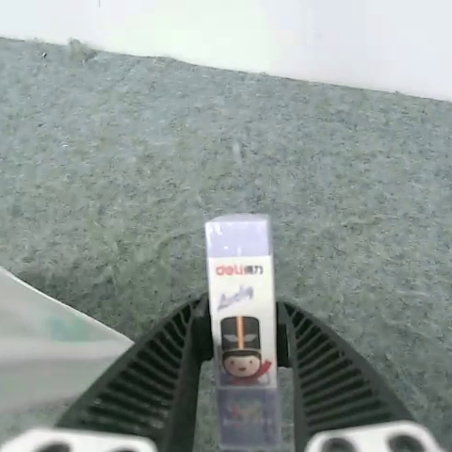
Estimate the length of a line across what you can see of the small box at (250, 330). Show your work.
True size ≈ 1.8 cm
Endpoints: (212, 333), (276, 329)
Size in pixels = √((276 - 212)² + (333 - 329)²) = 64 px
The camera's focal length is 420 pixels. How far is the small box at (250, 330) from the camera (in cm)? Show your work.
Distance from the camera = focal length × true size / size in pixels = 420 × 1.8 / 64 = 11.8 cm
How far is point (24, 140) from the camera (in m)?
0.396
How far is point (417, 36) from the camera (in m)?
0.406
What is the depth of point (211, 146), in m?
0.381
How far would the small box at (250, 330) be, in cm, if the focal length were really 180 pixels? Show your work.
Distance from the camera = focal length × true size / size in pixels = 180 × 1.8 / 64 = 5.1 cm
